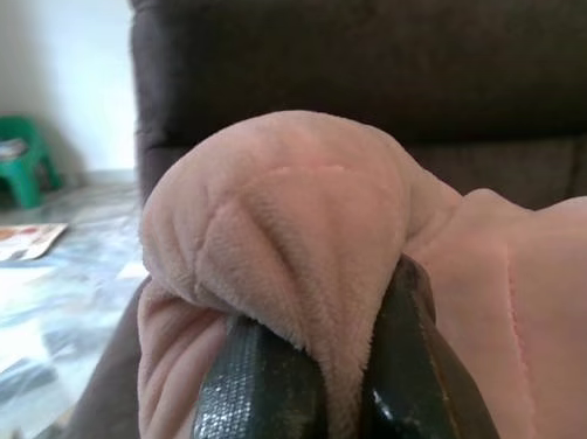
[request] does the point at x=306, y=300 sit closer to the lens than the point at x=513, y=336 does
Answer yes or no.
[reply] yes
[request] What's the front-to-back distance from the point at x=326, y=288 to the point at x=174, y=355, relative to the camera?
[reply] 0.047 m, approximately.
[request] I want to know how far the point at x=579, y=300 is from the camera.
[reply] I'd say 0.102 m.
[request] What's the depth to the point at x=488, y=271?
[reply] It's 0.108 m away.
[request] What's the z-distance of the point at x=469, y=322 from the camera?
[reply] Roughly 0.098 m from the viewpoint.
